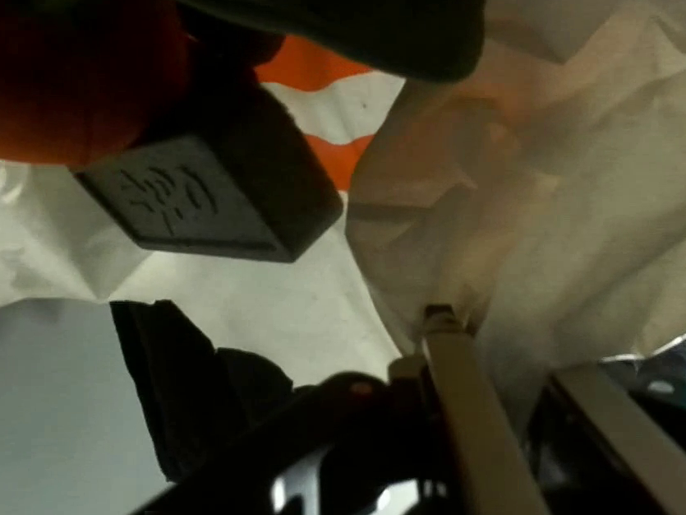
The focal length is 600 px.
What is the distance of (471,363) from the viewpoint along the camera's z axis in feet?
0.389

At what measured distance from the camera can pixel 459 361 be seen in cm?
11.9

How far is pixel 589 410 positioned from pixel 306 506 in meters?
0.053

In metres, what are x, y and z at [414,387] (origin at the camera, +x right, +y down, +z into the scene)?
(0.015, 0.028, 0.127)

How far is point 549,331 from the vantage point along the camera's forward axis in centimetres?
13.0

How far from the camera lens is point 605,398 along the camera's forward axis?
0.366ft

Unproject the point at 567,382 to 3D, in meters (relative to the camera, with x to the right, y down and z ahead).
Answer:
(0.046, 0.026, 0.123)

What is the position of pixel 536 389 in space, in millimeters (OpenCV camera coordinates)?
(43, 29, 132)

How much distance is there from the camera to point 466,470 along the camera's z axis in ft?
0.283

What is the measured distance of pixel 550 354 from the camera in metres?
0.130

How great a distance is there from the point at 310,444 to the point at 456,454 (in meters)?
0.024

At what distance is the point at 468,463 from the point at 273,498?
2.9cm

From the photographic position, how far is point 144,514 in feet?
0.271

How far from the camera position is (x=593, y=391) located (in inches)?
4.57

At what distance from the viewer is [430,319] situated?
13.8 centimetres

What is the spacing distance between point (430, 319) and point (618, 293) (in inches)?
1.60
